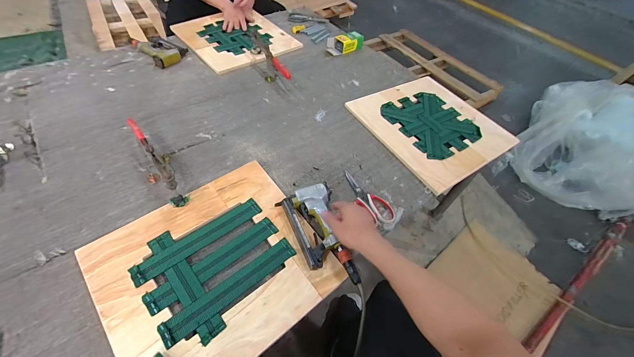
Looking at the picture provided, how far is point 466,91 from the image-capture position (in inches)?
71.19

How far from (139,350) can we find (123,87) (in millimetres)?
849

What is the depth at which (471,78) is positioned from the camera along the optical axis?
1933mm

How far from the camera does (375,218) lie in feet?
2.259

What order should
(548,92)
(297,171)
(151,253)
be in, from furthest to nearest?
(548,92), (297,171), (151,253)

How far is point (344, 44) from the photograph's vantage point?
116.2cm

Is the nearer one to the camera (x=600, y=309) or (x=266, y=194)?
(x=266, y=194)

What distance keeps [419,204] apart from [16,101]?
125.7 cm

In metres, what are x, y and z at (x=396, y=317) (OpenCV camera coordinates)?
(0.162, 0.282, 0.557)

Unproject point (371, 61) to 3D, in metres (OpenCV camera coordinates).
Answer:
(0.227, -0.487, 1.141)

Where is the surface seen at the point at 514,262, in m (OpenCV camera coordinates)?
(0.841, 0.355, 1.164)

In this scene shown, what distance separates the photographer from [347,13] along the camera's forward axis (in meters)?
2.481

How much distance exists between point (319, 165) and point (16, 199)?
743 millimetres

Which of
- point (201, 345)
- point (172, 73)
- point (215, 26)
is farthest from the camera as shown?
point (215, 26)

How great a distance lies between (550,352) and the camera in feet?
3.510

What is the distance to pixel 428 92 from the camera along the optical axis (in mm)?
1038

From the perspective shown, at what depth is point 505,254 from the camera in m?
1.180

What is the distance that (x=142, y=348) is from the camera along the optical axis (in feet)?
1.574

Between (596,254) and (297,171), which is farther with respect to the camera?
(596,254)

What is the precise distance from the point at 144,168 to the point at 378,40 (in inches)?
83.28

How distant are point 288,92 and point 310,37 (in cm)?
41.4

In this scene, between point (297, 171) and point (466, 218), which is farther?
point (466, 218)

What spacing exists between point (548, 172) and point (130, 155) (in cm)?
196.1
